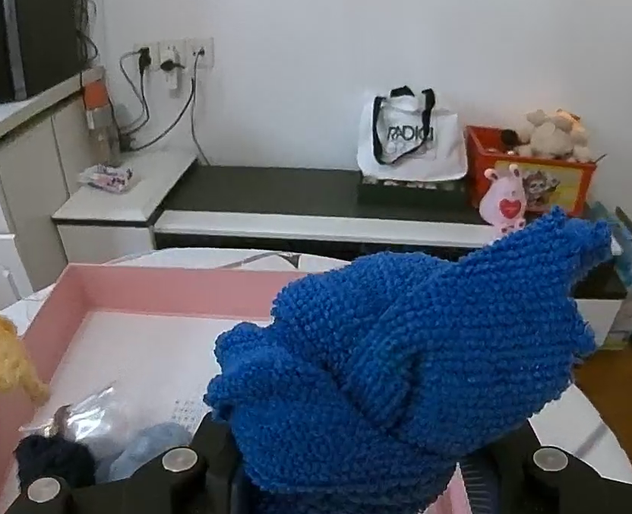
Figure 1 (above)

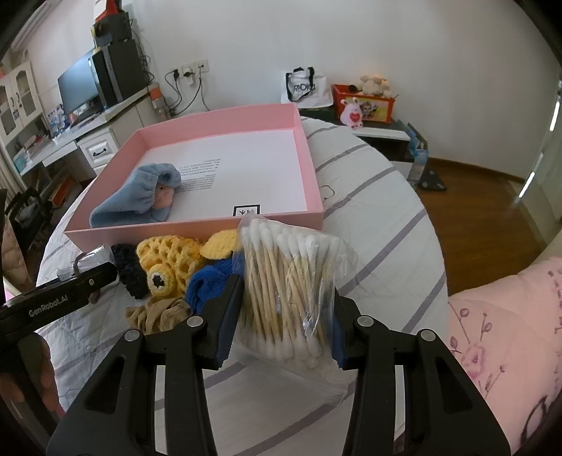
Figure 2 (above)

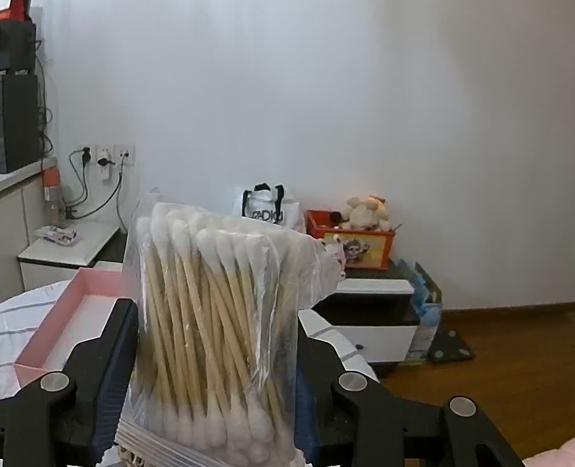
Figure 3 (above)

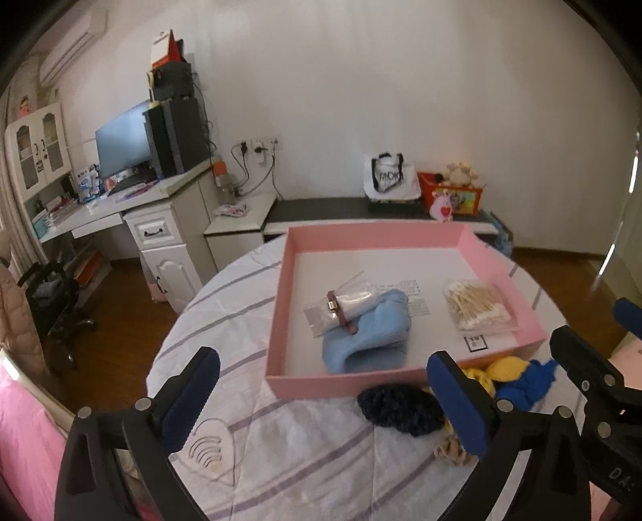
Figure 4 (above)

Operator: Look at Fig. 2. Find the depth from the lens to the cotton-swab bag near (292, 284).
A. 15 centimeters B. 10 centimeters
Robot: B. 10 centimeters
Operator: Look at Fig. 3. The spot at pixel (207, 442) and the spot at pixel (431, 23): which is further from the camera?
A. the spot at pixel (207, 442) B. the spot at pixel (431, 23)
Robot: B. the spot at pixel (431, 23)
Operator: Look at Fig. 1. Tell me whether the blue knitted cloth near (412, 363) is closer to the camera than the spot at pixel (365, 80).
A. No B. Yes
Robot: B. Yes
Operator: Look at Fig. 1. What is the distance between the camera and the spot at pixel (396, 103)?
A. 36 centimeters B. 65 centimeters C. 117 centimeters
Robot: C. 117 centimeters
